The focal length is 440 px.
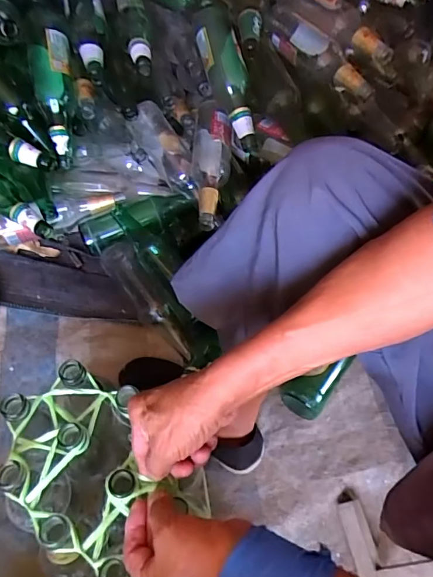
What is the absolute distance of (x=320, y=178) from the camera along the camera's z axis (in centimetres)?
35.4

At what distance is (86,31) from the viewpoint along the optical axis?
28.88 inches

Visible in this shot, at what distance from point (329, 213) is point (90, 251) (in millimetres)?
579

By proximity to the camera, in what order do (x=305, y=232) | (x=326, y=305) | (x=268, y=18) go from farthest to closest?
(x=268, y=18)
(x=305, y=232)
(x=326, y=305)

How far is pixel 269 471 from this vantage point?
0.668 metres

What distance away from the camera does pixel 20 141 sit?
0.708m

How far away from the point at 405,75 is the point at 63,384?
0.819 meters

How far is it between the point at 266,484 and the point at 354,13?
0.768 metres

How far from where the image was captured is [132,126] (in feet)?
2.574

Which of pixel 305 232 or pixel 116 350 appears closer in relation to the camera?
pixel 305 232

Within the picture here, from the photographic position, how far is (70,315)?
0.776 metres

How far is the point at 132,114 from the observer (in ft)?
2.488

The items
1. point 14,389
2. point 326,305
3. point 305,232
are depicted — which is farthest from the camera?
point 14,389

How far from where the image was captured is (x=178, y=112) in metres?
0.823

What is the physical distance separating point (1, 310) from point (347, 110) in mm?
691

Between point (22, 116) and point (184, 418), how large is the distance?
608 millimetres

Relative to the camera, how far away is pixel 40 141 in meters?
0.740

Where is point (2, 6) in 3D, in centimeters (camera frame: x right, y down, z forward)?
(-34.1, -45.0, 69.6)

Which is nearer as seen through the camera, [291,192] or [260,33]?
[291,192]

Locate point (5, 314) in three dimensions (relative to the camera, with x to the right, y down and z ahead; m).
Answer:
(-0.369, 0.046, 0.765)

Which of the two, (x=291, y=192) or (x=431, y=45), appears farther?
(x=431, y=45)

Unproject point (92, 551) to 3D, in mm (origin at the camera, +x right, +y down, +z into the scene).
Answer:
(-113, 238, 396)

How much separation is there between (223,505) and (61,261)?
1.670 feet
